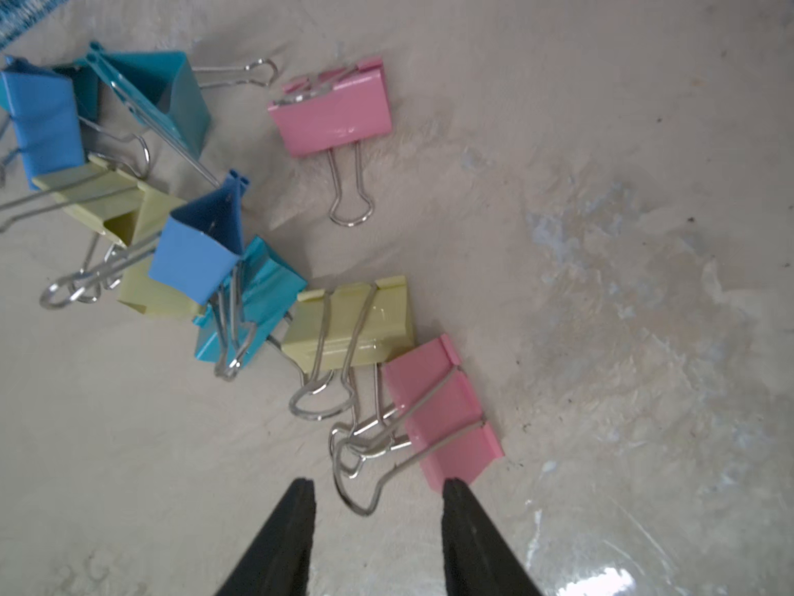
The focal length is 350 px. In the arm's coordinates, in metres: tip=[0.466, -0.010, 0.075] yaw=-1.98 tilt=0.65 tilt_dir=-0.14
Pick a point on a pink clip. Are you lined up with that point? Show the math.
Pink clip: pixel (440, 412)
Going straight down, the gripper lands at: (406, 450)
Error right in the picture: about 0.016 m
Error up in the picture: about 0.017 m
Picture right, in the arm's axes = (cos(yaw), sin(yaw)) = (cos(-1.98), sin(-1.98)) = (-0.398, -0.917)
Picture up, in the arm's axes = (-sin(yaw), cos(yaw)) = (0.917, -0.398)
Move = error right * picture right + error up * picture up = 0.016 * (-0.398, -0.917) + 0.017 * (0.917, -0.398) = (0.009, -0.021) m
New position = tip + move = (0.466, -0.010) + (0.009, -0.021) = (0.475, -0.031) m
Distance to move = sqrt(0.009^2 + (-0.021)^2) = 0.023 m
Lined up (within 0.02 m)? 0.023 >= 0.02, so no
